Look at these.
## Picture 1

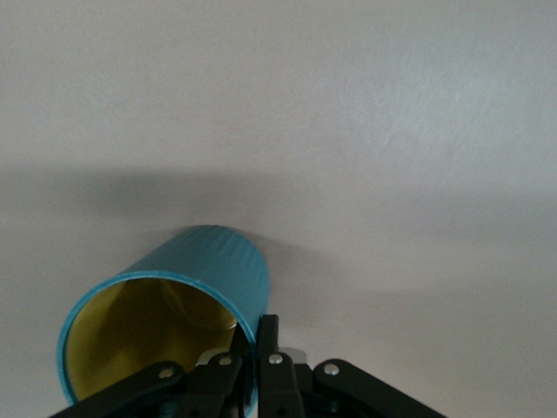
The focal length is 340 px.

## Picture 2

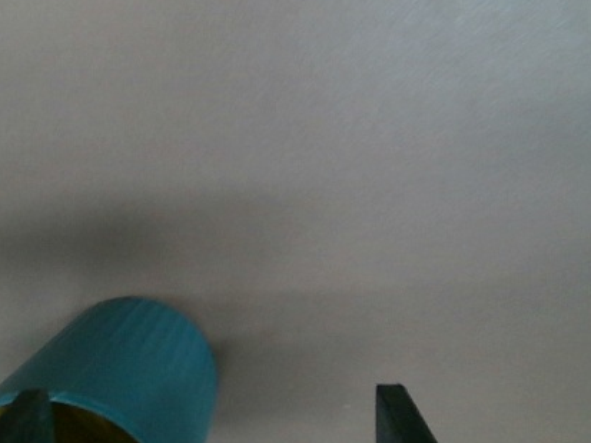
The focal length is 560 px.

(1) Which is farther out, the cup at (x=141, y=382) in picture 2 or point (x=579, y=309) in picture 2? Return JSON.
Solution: {"value": "point (x=579, y=309) in picture 2"}
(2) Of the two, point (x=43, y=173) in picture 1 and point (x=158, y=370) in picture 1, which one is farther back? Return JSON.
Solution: {"value": "point (x=43, y=173) in picture 1"}
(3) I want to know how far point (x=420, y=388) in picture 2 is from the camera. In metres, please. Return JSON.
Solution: {"value_m": 0.25}
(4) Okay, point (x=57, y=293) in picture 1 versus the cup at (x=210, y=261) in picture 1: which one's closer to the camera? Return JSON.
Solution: {"value": "cup at (x=210, y=261) in picture 1"}
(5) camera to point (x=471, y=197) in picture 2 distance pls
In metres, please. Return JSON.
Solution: {"value_m": 0.23}
